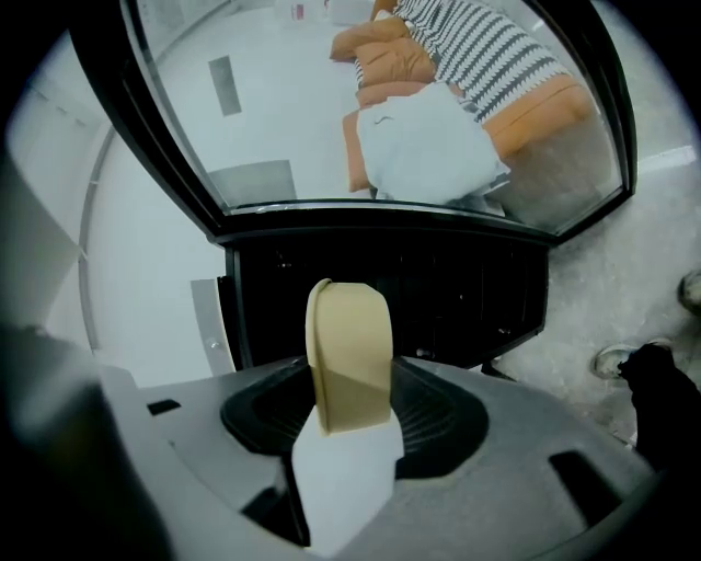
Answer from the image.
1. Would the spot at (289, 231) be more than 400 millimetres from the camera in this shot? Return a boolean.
false
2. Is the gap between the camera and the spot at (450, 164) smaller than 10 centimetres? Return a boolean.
false
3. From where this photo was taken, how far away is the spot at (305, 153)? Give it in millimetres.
It's about 593 millimetres away.
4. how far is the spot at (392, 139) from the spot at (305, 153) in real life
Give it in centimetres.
Somewhere around 44.5 centimetres.
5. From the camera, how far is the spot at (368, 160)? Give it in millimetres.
About 406 millimetres.
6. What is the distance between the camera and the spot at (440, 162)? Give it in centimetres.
Its depth is about 26.5 centimetres.
